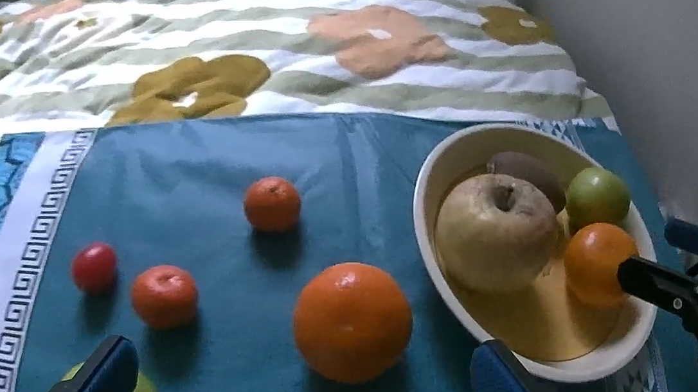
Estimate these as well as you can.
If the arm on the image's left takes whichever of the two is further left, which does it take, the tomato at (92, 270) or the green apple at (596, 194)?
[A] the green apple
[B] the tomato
[B]
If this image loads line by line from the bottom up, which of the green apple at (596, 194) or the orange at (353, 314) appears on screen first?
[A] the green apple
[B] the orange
[B]
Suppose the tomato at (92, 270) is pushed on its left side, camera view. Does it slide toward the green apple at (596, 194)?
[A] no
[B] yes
[B]
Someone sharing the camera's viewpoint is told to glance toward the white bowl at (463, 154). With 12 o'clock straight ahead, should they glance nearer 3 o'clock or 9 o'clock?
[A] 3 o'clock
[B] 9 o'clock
[A]
